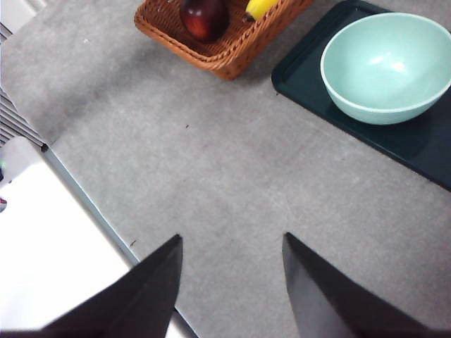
Tell me how much farther the gripper must advance to line up with the plum @ (x=205, y=15). No need to be exact.
Answer:
Roughly 351 millimetres
Should the TCP slide left or right to align with the plum @ (x=205, y=15)?
Answer:
Left
How much higher or lower than the tool line is the plum @ (x=205, y=15), as seen by the wrist camera? No need to be exact.
Answer:
Up by 107 millimetres
